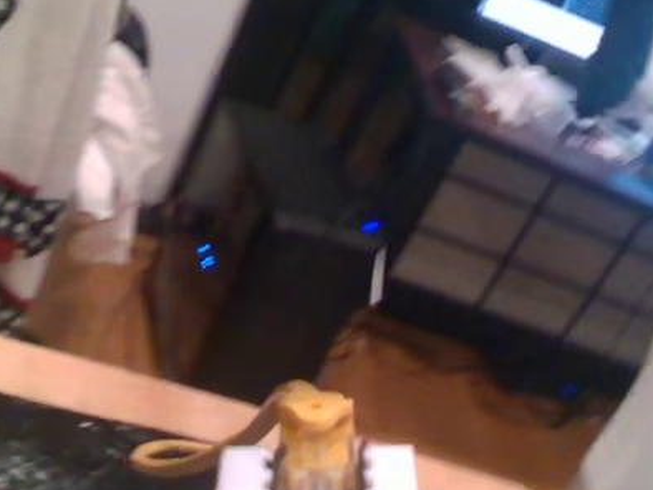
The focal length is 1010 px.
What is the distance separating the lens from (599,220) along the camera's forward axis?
115.89 inches

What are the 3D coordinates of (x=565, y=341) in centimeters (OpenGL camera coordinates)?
(75.0, -30.3, -316.2)

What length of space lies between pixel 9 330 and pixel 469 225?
175.5 centimetres

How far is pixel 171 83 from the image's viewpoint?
236.2 cm

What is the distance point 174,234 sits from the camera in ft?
7.55

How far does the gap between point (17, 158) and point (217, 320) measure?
0.83 metres

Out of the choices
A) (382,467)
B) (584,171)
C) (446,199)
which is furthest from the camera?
(446,199)

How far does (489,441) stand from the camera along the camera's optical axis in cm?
267.1

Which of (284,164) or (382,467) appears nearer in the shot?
(382,467)

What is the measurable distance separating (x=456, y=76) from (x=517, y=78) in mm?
132

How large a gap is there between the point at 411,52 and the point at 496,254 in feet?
3.08

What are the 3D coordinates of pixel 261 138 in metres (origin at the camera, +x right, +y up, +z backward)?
(-0.137, 0.224, -2.116)

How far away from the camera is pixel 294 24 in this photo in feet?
8.65

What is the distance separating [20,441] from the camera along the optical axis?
0.53 m

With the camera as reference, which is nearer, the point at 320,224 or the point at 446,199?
the point at 320,224

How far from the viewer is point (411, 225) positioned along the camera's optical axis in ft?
9.43

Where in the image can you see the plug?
(314,454)

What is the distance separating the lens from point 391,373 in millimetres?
2735
